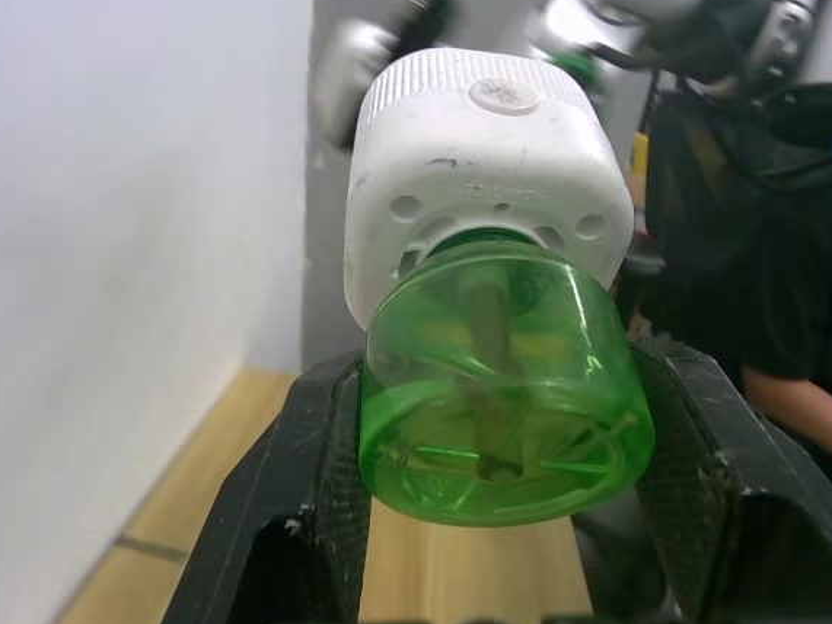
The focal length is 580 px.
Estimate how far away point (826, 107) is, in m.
0.281
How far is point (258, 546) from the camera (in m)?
0.060
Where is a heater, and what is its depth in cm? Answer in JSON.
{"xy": [483, 169], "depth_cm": 9.7}
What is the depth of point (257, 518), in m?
0.061
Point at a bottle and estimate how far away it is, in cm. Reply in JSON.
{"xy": [499, 401], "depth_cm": 7.5}
